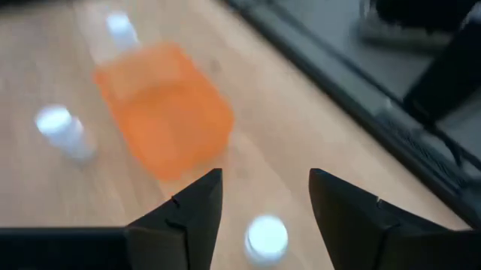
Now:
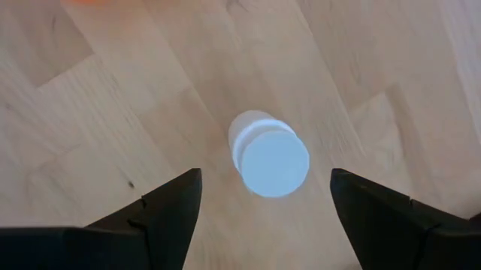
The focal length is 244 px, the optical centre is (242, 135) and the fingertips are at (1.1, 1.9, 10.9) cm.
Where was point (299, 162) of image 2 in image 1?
[280, 235]
